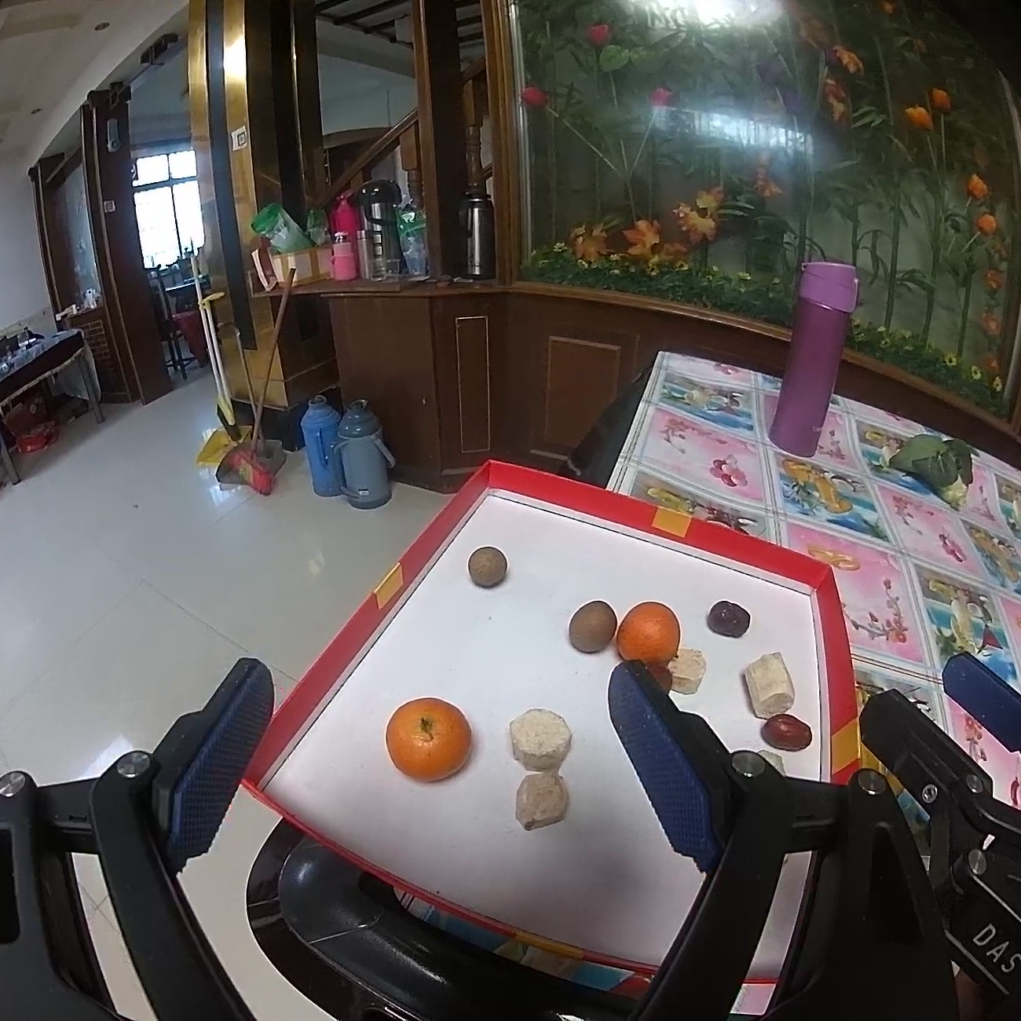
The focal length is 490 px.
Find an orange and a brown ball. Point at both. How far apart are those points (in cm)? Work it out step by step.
Orange: pixel (426, 732), depth ≈ 17.8 cm
Brown ball: pixel (592, 629), depth ≈ 23.2 cm
Difference across the image ≈ 8.7 cm
Depth difference = 23.2 − 17.8 = 5.4 cm
Distance = √(difference across the image² + depth difference²) = √(8.7² + 5.4²) = 10.2 cm
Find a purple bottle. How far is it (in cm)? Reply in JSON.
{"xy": [806, 377], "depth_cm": 38.8}
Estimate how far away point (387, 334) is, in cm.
149.6
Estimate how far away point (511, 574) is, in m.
0.29
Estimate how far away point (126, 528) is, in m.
1.75
